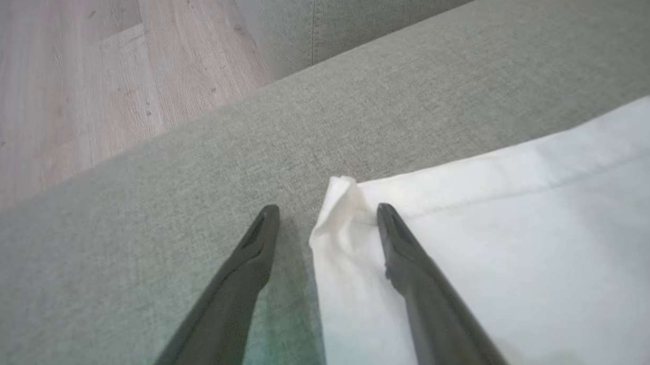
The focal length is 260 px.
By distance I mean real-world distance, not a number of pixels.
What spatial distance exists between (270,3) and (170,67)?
0.499 m

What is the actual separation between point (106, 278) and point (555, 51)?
0.798 feet

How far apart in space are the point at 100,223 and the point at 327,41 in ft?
0.821

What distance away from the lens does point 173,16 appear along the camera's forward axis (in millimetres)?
717

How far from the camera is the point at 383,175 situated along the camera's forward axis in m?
0.111

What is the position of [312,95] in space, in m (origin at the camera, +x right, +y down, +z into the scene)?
(-0.007, -0.047, 0.140)

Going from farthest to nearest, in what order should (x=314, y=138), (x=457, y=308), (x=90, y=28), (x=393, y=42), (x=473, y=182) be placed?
1. (x=90, y=28)
2. (x=393, y=42)
3. (x=314, y=138)
4. (x=473, y=182)
5. (x=457, y=308)

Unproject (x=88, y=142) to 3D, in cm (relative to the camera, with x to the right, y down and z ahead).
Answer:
(-54.9, -9.3, 58.5)

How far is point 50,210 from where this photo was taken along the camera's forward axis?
0.131 m

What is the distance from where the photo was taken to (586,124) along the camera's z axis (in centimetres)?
10.8

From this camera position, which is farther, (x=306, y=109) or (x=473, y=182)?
(x=306, y=109)

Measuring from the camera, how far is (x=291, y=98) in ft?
0.463

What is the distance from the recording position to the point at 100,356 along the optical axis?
0.307ft

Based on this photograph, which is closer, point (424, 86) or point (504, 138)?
point (504, 138)

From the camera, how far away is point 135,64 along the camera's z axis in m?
0.663

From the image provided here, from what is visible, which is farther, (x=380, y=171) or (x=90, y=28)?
(x=90, y=28)

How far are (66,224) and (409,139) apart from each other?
0.173 meters

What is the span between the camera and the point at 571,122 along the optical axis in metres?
0.110

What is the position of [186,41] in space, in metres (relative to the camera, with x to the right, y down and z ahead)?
(-0.364, -0.370, 0.679)

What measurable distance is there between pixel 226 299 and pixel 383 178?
74mm

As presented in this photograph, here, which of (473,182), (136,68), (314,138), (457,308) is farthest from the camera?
(136,68)

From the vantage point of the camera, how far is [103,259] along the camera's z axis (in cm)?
11.1

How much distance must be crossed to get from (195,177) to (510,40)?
0.183 m
